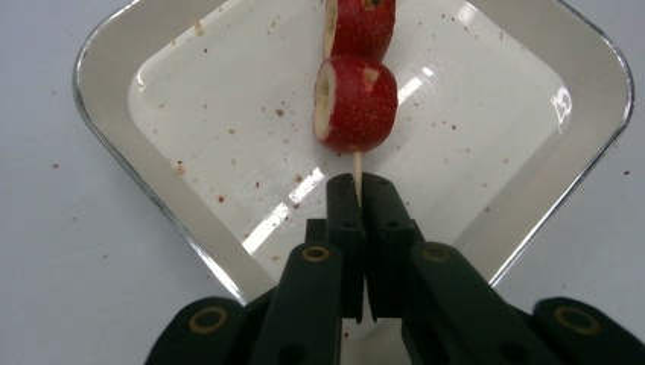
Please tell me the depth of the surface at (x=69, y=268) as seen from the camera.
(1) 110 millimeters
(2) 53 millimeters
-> (1)
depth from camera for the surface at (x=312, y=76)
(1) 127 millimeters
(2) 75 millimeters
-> (1)
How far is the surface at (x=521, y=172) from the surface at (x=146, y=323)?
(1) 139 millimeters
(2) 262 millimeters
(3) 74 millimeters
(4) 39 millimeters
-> (1)
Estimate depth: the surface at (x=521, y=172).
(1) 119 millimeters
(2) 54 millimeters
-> (1)
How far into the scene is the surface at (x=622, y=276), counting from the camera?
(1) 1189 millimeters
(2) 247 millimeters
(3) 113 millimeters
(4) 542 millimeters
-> (3)
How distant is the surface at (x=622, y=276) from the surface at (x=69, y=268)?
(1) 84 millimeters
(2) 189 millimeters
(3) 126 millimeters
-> (2)
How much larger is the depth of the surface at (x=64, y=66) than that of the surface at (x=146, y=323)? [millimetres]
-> 24 millimeters.
